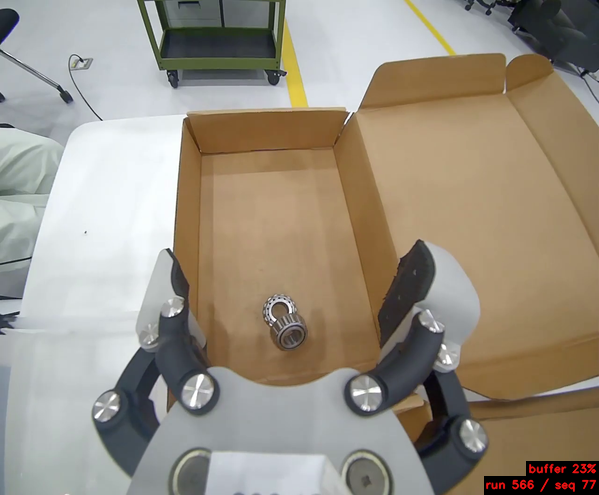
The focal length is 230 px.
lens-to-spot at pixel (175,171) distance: 0.32 m
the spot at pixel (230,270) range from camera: 0.27 m
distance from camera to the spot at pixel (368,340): 0.25 m
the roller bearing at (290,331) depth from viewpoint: 0.22 m
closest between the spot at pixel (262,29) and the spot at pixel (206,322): the spot at pixel (206,322)
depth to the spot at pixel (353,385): 0.06 m
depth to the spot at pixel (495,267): 0.20 m
